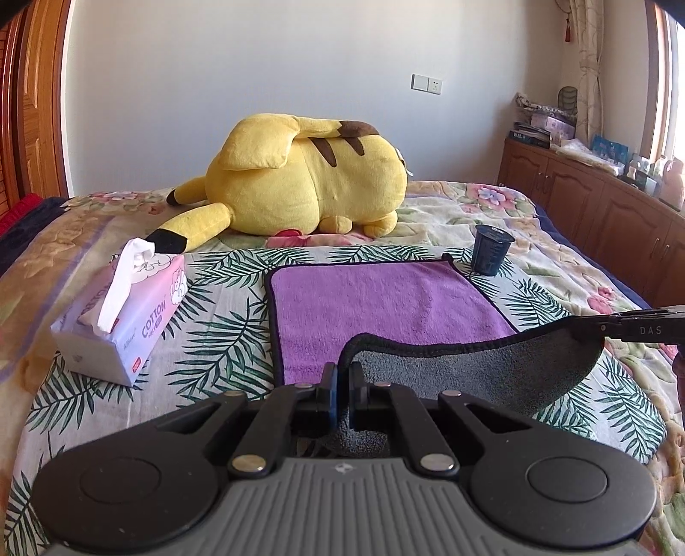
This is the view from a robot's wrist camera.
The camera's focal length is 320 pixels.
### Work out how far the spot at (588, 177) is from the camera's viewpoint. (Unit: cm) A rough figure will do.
105

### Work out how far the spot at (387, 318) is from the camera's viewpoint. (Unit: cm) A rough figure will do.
34

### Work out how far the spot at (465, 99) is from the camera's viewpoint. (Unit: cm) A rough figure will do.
139

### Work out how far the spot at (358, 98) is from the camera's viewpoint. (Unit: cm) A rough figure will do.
131

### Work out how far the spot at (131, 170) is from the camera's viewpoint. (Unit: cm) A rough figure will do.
122

